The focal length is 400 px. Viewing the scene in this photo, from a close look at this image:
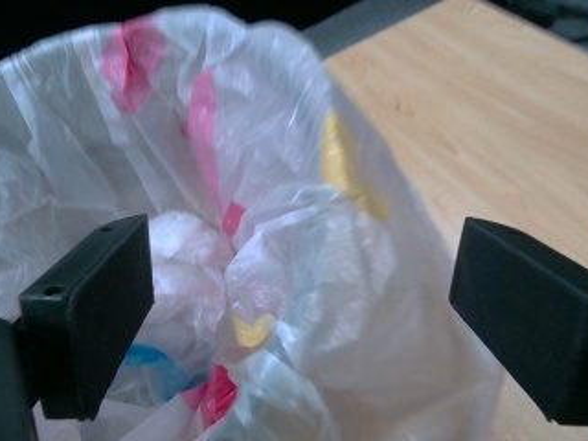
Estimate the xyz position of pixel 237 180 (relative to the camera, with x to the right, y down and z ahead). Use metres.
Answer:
(-0.020, -0.014, 0.140)

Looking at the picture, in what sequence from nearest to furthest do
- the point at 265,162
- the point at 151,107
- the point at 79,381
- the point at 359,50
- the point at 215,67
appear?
the point at 79,381, the point at 265,162, the point at 215,67, the point at 151,107, the point at 359,50

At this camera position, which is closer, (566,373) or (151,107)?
(566,373)

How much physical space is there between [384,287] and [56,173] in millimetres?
192

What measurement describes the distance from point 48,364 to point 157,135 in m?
0.158

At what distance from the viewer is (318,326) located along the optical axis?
0.079 meters

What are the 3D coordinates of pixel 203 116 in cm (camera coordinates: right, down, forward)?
(-3.7, -4.2, 15.9)

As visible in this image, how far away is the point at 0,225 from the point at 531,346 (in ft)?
0.707

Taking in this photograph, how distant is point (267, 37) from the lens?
0.136 metres

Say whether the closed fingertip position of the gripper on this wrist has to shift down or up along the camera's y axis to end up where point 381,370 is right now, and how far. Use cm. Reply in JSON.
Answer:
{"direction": "down", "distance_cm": 2.7}

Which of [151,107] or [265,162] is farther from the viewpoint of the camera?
[151,107]

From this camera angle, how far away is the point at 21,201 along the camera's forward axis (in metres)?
0.191

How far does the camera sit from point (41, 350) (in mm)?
61

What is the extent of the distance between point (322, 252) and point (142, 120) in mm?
148

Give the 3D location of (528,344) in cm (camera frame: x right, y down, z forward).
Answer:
(4.4, 2.3, 7.9)

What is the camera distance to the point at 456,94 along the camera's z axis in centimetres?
46.6

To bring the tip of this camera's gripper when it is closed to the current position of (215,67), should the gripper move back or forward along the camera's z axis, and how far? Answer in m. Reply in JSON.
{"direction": "forward", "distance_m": 0.039}

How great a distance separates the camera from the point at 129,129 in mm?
201

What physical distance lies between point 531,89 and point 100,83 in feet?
1.455

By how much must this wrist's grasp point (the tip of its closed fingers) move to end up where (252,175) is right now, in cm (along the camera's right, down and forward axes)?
(-1.4, -2.1, 2.0)

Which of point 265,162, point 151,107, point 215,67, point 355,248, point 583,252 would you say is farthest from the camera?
point 583,252

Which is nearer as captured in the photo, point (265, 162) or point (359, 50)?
point (265, 162)

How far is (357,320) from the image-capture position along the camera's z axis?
0.081 metres

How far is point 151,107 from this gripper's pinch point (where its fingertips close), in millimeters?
120

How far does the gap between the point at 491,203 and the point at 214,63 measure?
0.312 metres

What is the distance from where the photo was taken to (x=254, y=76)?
140 millimetres

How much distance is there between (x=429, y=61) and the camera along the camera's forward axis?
506 millimetres
